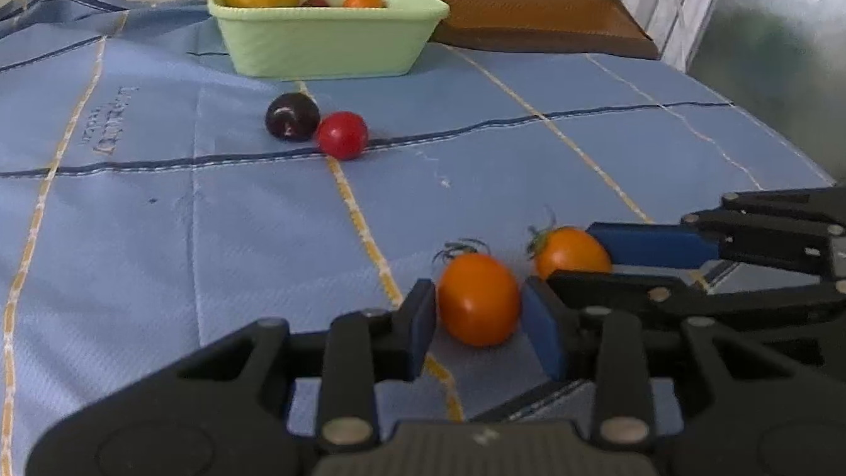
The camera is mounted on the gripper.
Vertically in the image, from the green bowl at pixel (323, 43) to the dark plum at pixel (293, 116): up or down?
Answer:
down
Assess: is the red tomato at pixel (343, 135) too wide for a finger spread of 15 millimeters? Answer yes or no.
Answer:
Yes.
Which vertical direction in the frame gets the red tomato at pixel (343, 135) over to the green bowl at pixel (323, 43)?
Answer:
up
